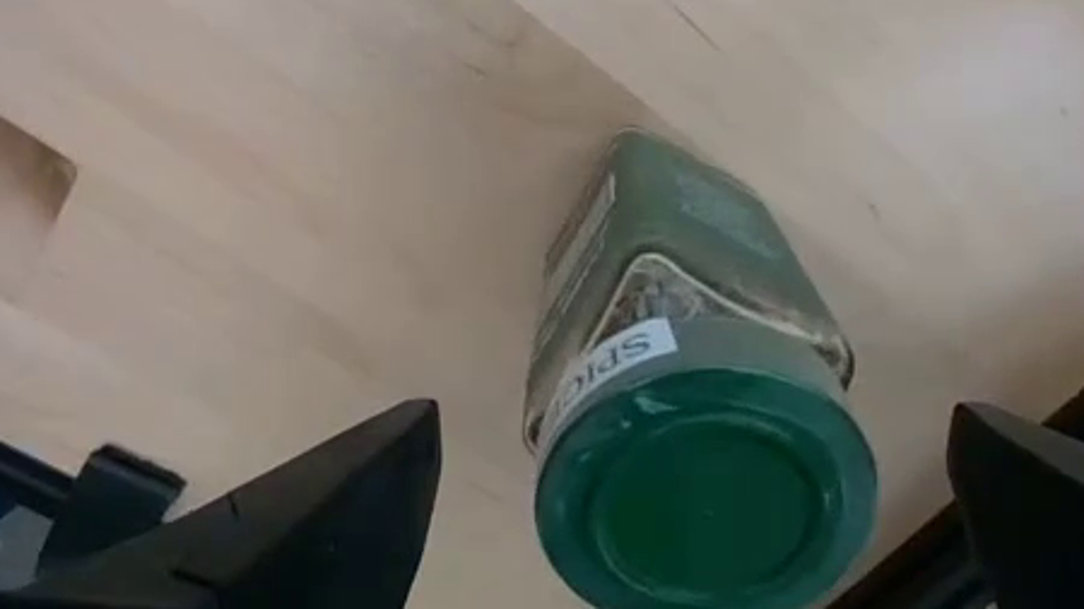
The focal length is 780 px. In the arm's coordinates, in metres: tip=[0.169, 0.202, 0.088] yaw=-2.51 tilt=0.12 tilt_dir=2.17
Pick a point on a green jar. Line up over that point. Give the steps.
Green jar: at (690, 400)
Going straight down, the gripper lands at: (697, 430)
Offset right in the image ≈ -0.003 m
Offset up in the image ≈ 0.013 m
Image right, in the arm's axes = (cos(yaw), sin(yaw)) = (cos(-2.51), sin(-2.51)) = (-0.807, -0.590)
Image up, in the arm's axes = (-sin(yaw), cos(yaw)) = (0.590, -0.807)
Move = offset right × image right + offset up × image up = -0.003 × (-0.807, -0.590) + 0.013 × (0.590, -0.807) = (0.010, -0.009) m
Goal = tip + move = (0.169, 0.202) + (0.010, -0.009) = (0.179, 0.193) m
Distance to move = √(0.010² + (-0.009)²) = 0.013 m
Lined up already (within 0.02 m)? 0.013 < 0.02, so yes
